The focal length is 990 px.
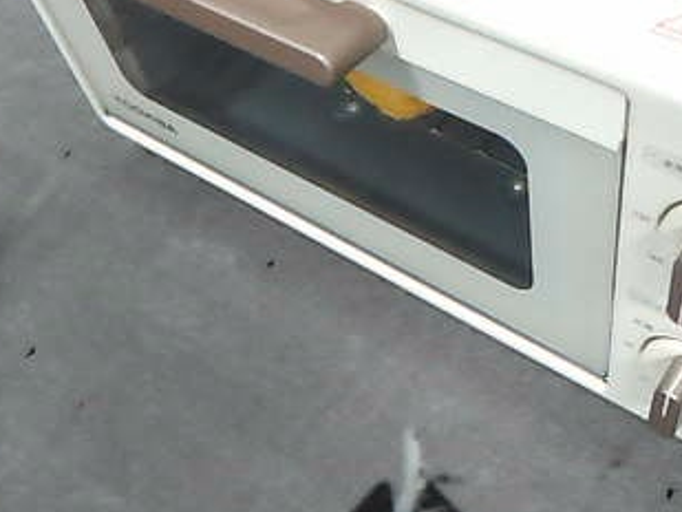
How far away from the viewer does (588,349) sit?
1.221 ft

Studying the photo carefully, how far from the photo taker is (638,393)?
36.3 cm

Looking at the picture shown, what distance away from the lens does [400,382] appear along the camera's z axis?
0.439 metres

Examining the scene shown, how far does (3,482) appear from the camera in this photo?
444 mm

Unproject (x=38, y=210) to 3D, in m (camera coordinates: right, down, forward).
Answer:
(-0.157, -0.023, 0.534)

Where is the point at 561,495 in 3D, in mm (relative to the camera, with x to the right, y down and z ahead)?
(90, 98, 396)

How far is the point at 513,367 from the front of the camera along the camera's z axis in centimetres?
43.4

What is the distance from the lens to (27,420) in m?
0.461

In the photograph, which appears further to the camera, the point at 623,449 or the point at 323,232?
the point at 323,232

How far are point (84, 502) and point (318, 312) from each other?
0.132 m

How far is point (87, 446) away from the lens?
1.466 feet

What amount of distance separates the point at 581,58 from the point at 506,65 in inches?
0.96

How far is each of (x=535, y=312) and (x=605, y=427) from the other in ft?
0.231

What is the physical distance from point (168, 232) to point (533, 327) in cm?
20.7

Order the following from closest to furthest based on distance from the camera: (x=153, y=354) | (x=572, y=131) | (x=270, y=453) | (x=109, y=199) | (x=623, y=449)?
(x=572, y=131), (x=623, y=449), (x=270, y=453), (x=153, y=354), (x=109, y=199)

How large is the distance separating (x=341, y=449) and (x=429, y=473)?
40mm

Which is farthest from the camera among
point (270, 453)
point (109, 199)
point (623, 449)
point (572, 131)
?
point (109, 199)

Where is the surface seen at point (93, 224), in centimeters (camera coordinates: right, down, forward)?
(-12.6, -1.6, 52.3)

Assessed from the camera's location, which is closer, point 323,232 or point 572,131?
point 572,131

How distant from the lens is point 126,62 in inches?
18.47

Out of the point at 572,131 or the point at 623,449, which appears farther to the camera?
the point at 623,449

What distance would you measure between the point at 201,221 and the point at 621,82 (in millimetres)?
296

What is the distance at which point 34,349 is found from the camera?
0.482 m
